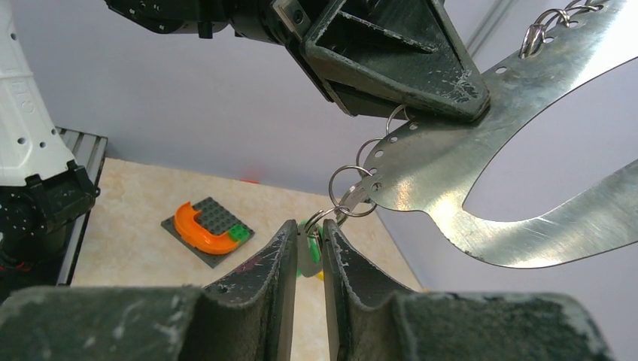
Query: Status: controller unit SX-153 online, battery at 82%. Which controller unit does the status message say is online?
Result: The controller unit online is SX-153.
Query: What's the 3D distance point x=194, y=107 to the grey studded plate near x=219, y=214?
Result: Roughly 24.5 cm in a straight line.
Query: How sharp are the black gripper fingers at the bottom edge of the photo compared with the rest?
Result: Somewhat soft and blurry
Query: Answer this for the image: point x=194, y=107 closer to the camera than point x=69, y=273? Answer yes or no.
Result: no
Query: For point x=95, y=129 and point x=324, y=131, whose distance to the camera is larger?
Result: That's point x=324, y=131.
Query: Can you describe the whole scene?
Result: A robot's black gripper fingers reach up from the bottom of the view towards small metal rings attached to a shiny, curved metal sheet, which another black gripper is holding from above. Behind them is a light wooden surface with a few colourful toy-like pieces on it, against plain pale walls. Part of a white and black robot arm shows at the left.
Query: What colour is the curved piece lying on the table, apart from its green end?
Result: The curved piece is orange.
Query: Are the camera and the grey studded plate near x=219, y=214 less than 30 cm apart? Answer yes or no.
Result: no
